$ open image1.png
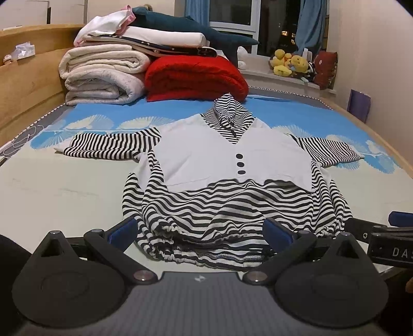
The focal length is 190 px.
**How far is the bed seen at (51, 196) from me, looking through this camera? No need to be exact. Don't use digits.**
thirty-nine centimetres

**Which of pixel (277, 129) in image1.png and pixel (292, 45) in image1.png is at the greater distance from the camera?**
pixel (292, 45) in image1.png

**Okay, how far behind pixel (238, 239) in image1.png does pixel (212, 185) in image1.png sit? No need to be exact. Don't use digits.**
thirteen centimetres

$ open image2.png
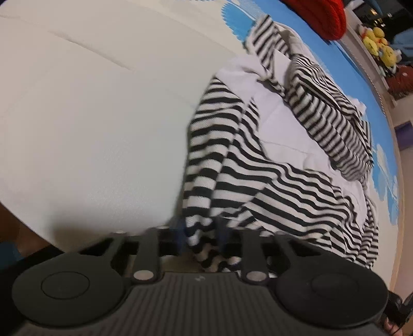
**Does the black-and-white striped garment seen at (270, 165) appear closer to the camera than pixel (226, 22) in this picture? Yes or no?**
yes

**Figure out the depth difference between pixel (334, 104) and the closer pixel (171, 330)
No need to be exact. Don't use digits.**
twenty-five centimetres

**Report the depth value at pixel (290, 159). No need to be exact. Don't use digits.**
twenty-four centimetres

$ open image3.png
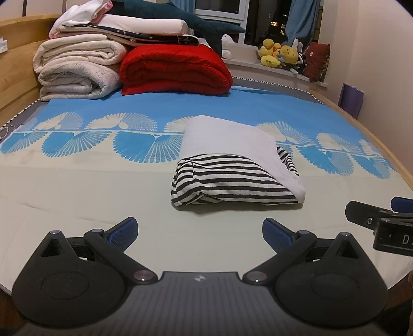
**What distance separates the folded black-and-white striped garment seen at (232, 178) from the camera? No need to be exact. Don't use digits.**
thirty-six centimetres

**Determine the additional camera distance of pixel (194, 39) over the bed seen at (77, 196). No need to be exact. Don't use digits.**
forty-nine centimetres

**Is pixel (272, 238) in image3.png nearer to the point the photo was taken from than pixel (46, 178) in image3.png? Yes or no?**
yes

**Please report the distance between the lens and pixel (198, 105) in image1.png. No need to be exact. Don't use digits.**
ninety-six centimetres

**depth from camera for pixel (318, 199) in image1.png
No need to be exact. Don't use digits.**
forty centimetres

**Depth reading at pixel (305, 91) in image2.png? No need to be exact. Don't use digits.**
twenty-six centimetres

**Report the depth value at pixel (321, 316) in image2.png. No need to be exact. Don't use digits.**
three centimetres

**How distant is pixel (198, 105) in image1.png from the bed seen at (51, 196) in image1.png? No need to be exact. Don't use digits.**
eighty-one centimetres

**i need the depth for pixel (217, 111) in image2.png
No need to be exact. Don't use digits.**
nineteen centimetres

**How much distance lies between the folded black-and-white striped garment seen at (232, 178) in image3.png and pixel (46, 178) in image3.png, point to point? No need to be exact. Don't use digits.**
forty-eight centimetres

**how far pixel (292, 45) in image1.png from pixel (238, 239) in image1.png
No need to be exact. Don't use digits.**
two hundred forty-three centimetres

